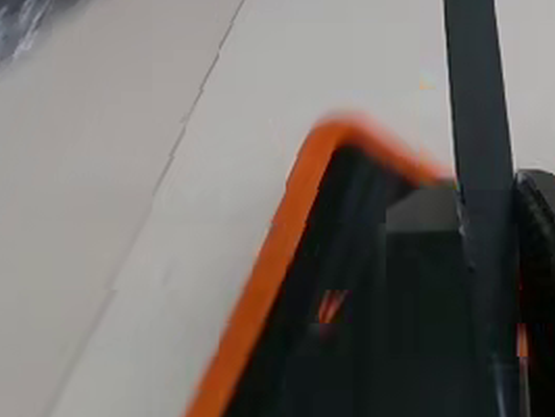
Prompt: How far is the tweezer located at (470,38) away from the spot at pixel (28,3)? [inches]
Response: Roughly 17.8 inches.

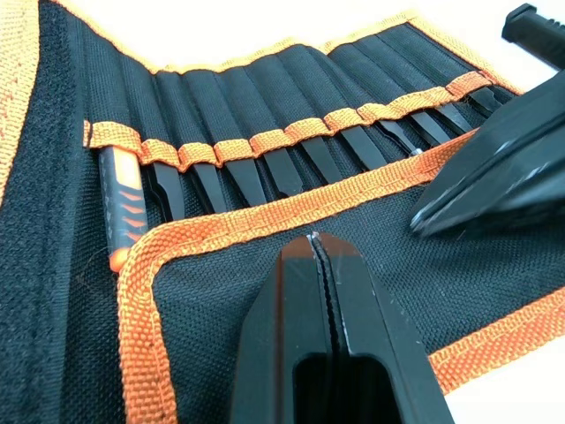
Prompt: How far is the spot at pixel (128,406) away from the slim black pointed metal tweezers located at (284,173)? [inches]
Response: Roughly 3.1 inches.

